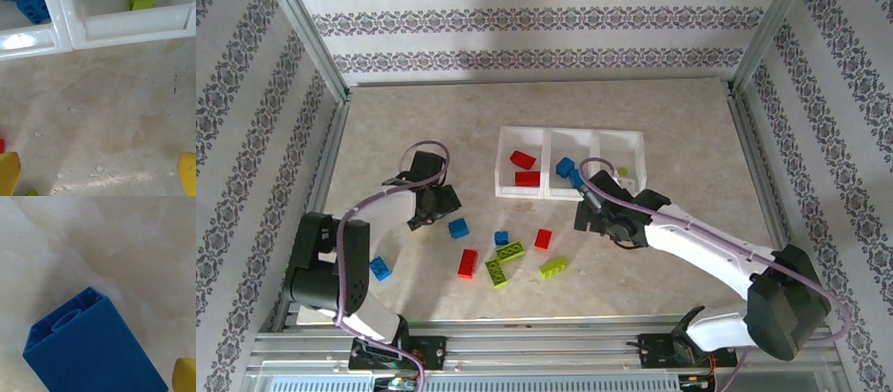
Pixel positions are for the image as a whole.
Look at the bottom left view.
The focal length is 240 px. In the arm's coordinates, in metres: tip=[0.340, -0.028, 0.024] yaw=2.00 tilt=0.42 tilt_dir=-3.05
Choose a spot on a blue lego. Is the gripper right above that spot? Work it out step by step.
Blue lego: at (91, 369)
Where the gripper would land: (80, 369)
Error right in the image ≈ 0.001 m
Error up in the image ≈ 0.009 m
Image right, in the arm's axes = (cos(yaw), sin(yaw)) = (cos(2.00), sin(2.00)) = (-0.416, 0.909)
Image up, in the arm's axes = (-sin(yaw), cos(yaw)) = (-0.909, -0.416)
Move = error right × image right + error up × image up = 0.001 × (-0.416, 0.909) + 0.009 × (-0.909, -0.416) = (-0.009, -0.003) m
New position = tip + move = (0.340, -0.028) + (-0.009, -0.003) = (0.331, -0.031) m
Distance to move = √((-0.009)² + (-0.003)²) = 0.009 m
Lined up (within 0.02 m)? 0.009 < 0.02, so yes
